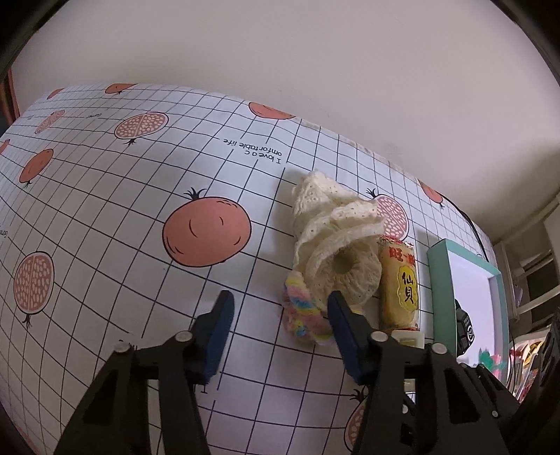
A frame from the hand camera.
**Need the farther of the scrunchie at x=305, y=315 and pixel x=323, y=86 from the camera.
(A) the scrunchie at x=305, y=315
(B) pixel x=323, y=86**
B

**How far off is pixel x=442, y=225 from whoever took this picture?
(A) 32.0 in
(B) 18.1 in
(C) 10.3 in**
C

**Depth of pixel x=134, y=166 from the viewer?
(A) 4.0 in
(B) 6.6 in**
B

